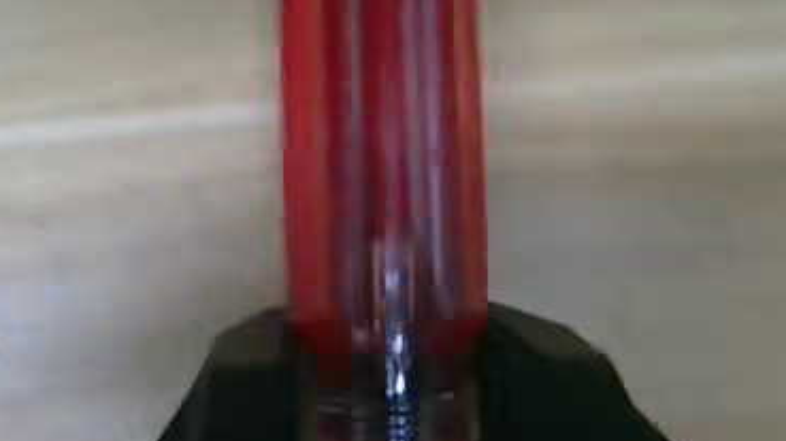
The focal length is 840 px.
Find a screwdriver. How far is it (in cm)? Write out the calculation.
Pixel: (382, 60)
Endpoints: (289, 273), (484, 268)
Size in pixels = √((484 - 289)² + (273 - 268)²) = 195 px
True size ≈ 2.1 cm
Depth = focal length × true size / size in pixels = 840 × 2.1 / 195 = 9.0 cm
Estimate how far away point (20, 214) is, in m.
0.104
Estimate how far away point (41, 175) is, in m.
0.104
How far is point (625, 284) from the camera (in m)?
0.104
